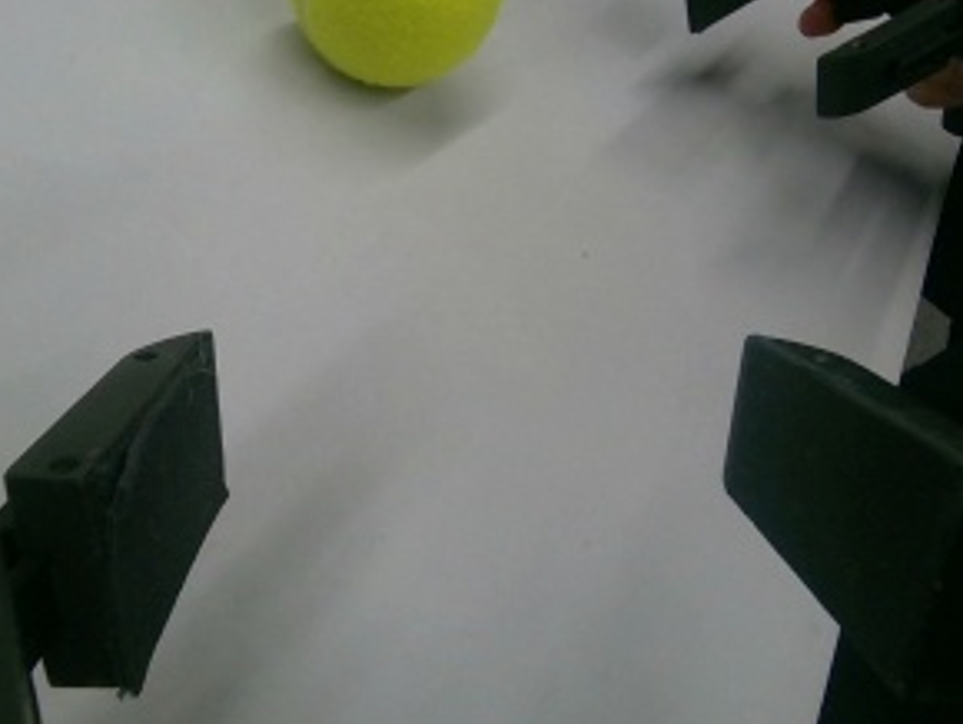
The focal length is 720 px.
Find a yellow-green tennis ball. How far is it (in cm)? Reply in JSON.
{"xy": [393, 24], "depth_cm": 20.1}
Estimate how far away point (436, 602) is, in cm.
15.6
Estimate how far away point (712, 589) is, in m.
0.182
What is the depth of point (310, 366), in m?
0.176
